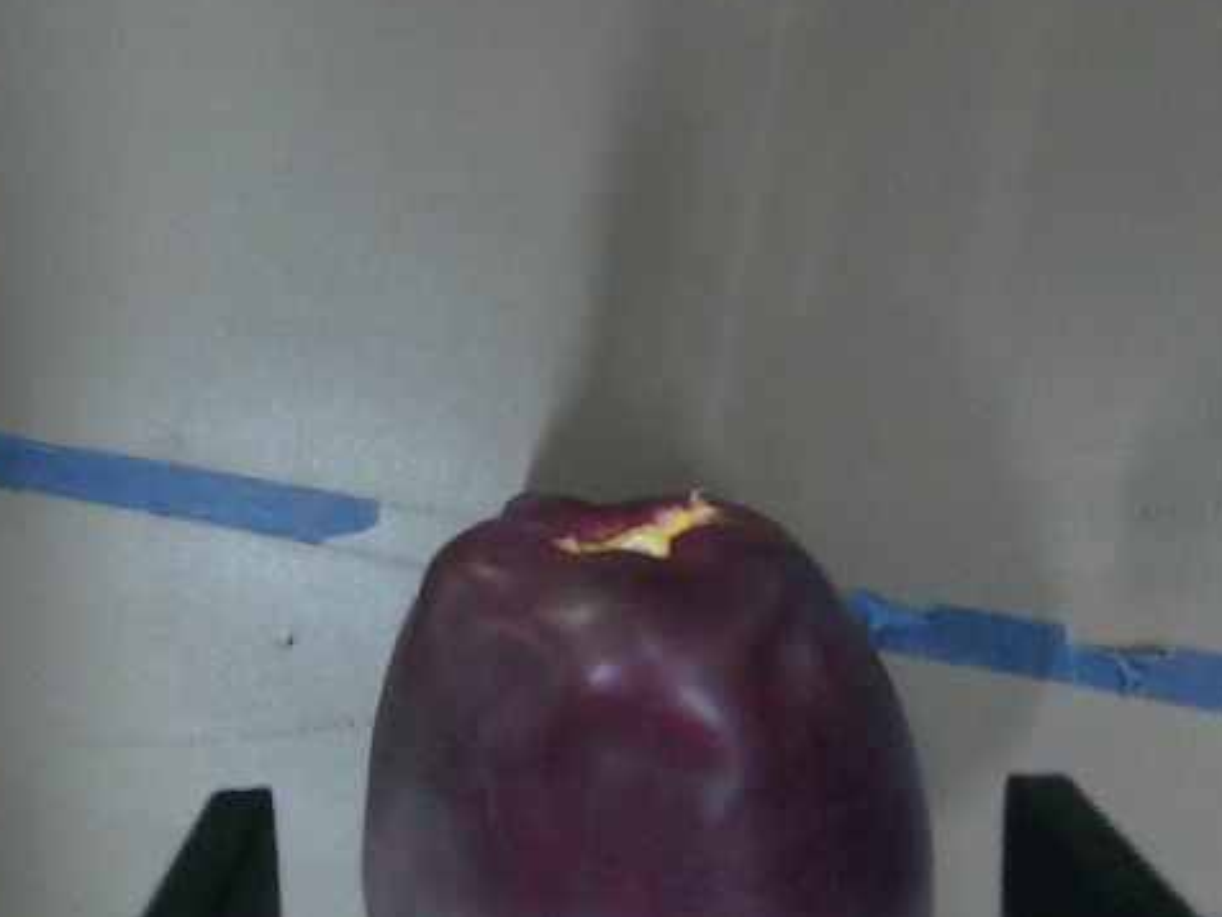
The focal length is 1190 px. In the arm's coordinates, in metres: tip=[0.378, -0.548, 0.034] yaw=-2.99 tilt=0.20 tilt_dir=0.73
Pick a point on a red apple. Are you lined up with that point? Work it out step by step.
Red apple: at (645, 787)
Where the gripper would land: (632, 807)
Offset right in the image ≈ 0.003 m
Offset up in the image ≈ 0.016 m
Image right, in the arm's axes = (cos(yaw), sin(yaw)) = (cos(-2.99), sin(-2.99)) = (-0.989, -0.151)
Image up, in the arm's axes = (-sin(yaw), cos(yaw)) = (0.151, -0.989)
Move = offset right * image right + offset up * image up = 0.003 * (-0.989, -0.151) + 0.016 * (0.151, -0.989) = (-0.001, -0.016) m
New position = tip + move = (0.378, -0.548) + (-0.001, -0.016) = (0.377, -0.564) m
Length of the move = sqrt((-0.001)^2 + (-0.016)^2) = 0.016 m
Lined up (within 0.02 m)? 0.016 < 0.02, so yes
